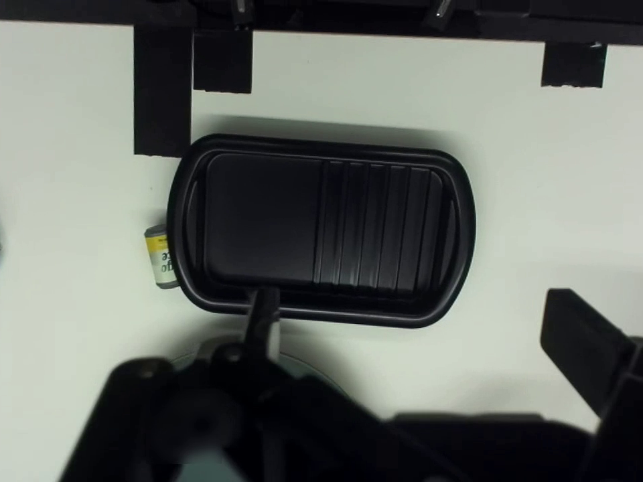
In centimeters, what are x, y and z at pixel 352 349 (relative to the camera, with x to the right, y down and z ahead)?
(2.9, 10.3, 46.6)

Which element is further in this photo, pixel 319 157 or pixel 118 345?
pixel 118 345

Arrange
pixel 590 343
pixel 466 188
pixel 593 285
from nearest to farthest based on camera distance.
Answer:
1. pixel 590 343
2. pixel 466 188
3. pixel 593 285

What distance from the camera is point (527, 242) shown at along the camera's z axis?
0.439 meters

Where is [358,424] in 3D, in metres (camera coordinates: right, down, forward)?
(0.006, 0.032, 0.085)

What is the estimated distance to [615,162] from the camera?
0.423 metres

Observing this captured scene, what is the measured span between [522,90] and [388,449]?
1.323 feet

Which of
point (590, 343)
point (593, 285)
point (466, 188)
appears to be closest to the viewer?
point (590, 343)

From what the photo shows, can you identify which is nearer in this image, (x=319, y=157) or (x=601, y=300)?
(x=319, y=157)

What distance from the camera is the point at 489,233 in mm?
439

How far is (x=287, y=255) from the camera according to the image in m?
0.447

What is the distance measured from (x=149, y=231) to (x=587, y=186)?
382mm

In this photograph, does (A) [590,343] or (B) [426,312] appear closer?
(A) [590,343]

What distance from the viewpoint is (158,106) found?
424 mm

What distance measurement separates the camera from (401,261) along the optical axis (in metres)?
0.443

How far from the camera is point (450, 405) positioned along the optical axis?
0.476 m

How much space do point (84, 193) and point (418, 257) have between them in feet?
1.009

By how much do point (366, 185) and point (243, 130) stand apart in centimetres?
11.7

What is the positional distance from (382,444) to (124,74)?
42.2cm

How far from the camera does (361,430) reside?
0.084 m

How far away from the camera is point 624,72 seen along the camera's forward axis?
1.337 ft

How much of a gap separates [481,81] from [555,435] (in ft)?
1.224

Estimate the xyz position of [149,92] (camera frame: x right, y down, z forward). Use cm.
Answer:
(-14.8, -12.8, 42.1)
